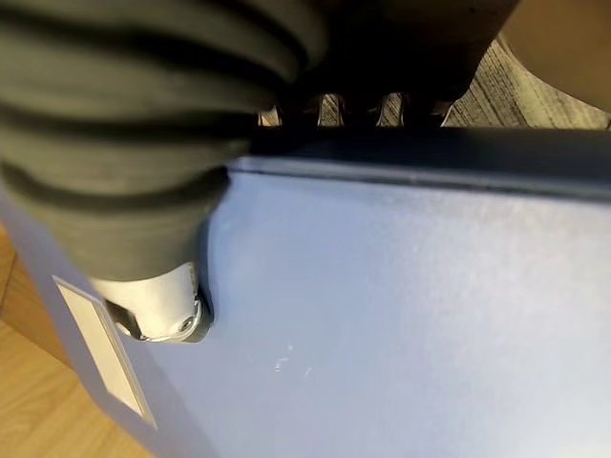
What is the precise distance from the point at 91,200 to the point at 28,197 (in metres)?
0.014

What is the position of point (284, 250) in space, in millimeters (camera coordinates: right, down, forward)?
(-2, 2, 78)

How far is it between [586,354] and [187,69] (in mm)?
86

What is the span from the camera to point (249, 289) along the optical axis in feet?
0.298

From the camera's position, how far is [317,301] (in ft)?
0.263

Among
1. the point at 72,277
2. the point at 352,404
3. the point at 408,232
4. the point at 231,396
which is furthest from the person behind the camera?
the point at 72,277

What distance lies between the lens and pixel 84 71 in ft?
0.160

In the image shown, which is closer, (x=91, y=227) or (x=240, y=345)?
(x=91, y=227)

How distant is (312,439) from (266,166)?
0.312 ft

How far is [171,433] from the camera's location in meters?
0.184

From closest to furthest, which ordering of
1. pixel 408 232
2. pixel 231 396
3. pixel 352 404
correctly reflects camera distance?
pixel 408 232 < pixel 352 404 < pixel 231 396

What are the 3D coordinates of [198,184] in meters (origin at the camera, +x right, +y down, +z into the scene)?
(-0.022, -0.014, 0.071)

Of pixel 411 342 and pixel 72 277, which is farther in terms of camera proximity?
pixel 72 277

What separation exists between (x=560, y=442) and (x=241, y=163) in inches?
3.67

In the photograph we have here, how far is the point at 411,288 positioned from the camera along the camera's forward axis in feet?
0.213

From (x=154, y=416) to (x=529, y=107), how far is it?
708 mm

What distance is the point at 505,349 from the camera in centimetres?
6.1

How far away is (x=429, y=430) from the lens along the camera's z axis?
0.080 meters

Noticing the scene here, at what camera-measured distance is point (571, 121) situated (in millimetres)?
530

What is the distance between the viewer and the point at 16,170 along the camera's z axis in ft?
0.207

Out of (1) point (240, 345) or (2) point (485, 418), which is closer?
(2) point (485, 418)

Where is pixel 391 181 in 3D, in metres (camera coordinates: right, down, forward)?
(0.019, -0.012, 0.058)

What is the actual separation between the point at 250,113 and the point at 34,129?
41mm
